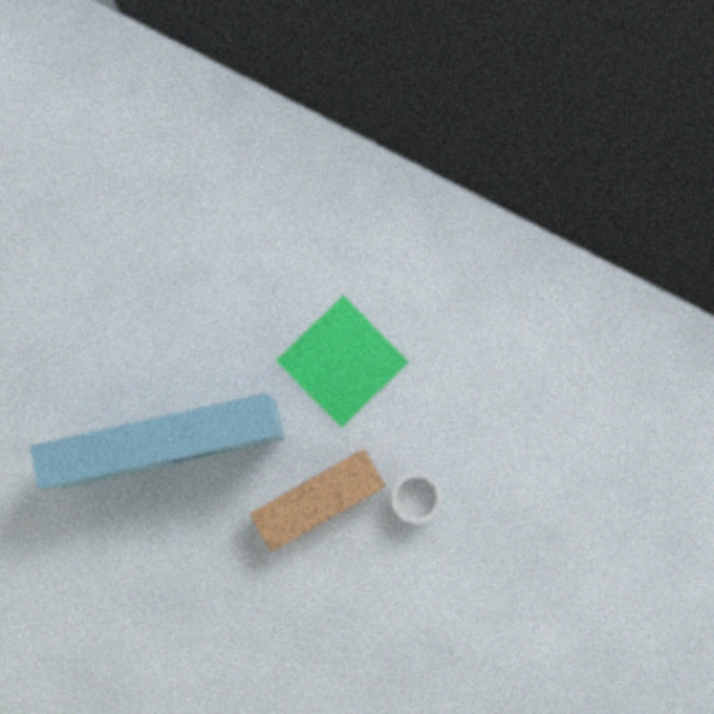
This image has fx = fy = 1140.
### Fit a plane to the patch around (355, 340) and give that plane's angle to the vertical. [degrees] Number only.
90

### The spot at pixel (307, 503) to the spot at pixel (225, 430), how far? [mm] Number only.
86

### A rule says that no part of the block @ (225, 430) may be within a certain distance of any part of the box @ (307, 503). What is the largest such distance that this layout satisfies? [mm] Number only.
34

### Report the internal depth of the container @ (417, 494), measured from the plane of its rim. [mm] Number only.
19

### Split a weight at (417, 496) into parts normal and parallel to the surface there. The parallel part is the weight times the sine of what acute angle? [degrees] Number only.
1

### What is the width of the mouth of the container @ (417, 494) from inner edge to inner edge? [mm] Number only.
28

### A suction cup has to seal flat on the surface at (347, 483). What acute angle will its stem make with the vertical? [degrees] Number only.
0

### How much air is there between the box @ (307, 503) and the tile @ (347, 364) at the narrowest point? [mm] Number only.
20

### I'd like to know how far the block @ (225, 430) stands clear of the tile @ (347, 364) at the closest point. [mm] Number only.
20

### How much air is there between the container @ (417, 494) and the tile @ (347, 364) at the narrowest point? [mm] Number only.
54

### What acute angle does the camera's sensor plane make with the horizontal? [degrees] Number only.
6

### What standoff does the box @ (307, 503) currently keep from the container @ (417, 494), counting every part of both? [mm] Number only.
5

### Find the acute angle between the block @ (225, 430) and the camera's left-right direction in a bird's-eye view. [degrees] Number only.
13

